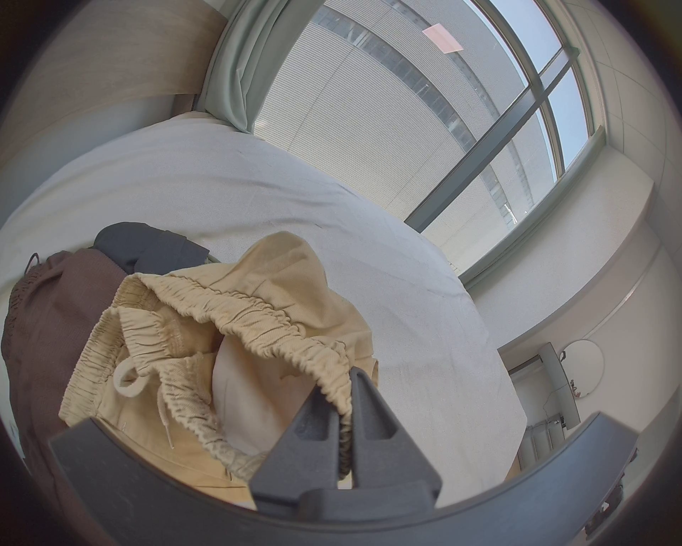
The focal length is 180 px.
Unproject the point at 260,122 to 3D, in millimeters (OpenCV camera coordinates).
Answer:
(-425, -803, 757)

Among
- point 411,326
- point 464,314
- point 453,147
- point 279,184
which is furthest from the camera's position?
point 453,147

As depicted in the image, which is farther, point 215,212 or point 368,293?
point 368,293

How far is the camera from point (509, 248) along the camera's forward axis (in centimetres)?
143.0

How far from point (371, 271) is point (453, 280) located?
0.902 metres

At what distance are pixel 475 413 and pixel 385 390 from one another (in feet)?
1.235

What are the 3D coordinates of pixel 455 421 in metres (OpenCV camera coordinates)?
(0.273, 0.349, 0.314)

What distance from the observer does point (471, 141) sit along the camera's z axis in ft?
3.169

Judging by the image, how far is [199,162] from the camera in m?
0.350

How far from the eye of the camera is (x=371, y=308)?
1.320 ft

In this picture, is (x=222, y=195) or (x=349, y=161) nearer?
(x=222, y=195)

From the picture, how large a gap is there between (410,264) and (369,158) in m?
0.747

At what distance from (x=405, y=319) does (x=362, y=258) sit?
204 mm

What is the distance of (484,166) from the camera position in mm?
965

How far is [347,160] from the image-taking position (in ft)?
3.367

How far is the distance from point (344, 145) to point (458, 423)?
131.2 cm

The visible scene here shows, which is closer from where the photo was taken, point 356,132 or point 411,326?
point 411,326

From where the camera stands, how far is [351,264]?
469 millimetres

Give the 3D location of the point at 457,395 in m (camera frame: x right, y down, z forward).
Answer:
(0.310, 0.320, 0.378)

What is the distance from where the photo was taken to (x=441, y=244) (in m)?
1.534

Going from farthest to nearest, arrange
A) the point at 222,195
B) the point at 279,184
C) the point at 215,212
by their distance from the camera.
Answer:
the point at 279,184
the point at 222,195
the point at 215,212

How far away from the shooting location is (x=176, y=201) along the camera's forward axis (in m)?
0.249

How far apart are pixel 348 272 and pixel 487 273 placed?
1926 mm
